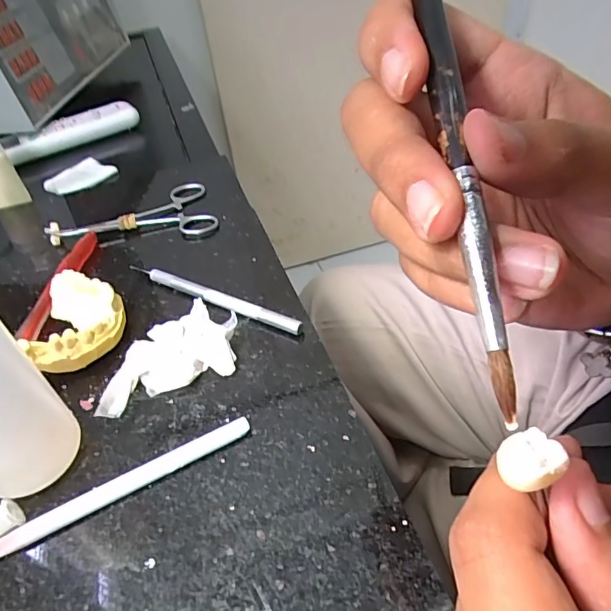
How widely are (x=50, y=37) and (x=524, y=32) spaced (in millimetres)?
1217

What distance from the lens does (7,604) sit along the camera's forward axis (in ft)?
0.611

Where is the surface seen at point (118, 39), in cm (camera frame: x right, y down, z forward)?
(-27.8, -39.5, 71.9)

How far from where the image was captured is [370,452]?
0.219 metres

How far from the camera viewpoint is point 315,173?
1270 millimetres

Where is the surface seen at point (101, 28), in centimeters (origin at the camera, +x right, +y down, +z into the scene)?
(-28.8, -39.0, 68.1)

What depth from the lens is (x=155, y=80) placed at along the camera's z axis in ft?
2.430

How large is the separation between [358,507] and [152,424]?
0.108m

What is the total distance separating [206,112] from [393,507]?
1.073m

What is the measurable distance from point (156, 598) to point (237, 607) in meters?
0.032

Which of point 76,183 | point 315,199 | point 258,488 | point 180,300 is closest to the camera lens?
point 258,488

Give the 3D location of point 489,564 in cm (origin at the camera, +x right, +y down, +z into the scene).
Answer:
(3.3, 4.6, 8.6)

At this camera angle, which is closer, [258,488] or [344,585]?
[344,585]

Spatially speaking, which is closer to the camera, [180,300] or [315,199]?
[180,300]

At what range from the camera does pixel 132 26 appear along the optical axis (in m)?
1.038

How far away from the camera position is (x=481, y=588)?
0.086 meters

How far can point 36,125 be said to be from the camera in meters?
0.512

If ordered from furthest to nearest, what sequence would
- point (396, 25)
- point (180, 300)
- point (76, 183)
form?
point (76, 183), point (180, 300), point (396, 25)

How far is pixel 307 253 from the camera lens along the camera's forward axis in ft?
4.844

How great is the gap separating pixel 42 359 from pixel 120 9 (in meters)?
1.013

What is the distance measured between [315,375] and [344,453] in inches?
1.82

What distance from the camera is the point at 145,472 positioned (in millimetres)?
219

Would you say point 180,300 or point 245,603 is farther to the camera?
point 180,300
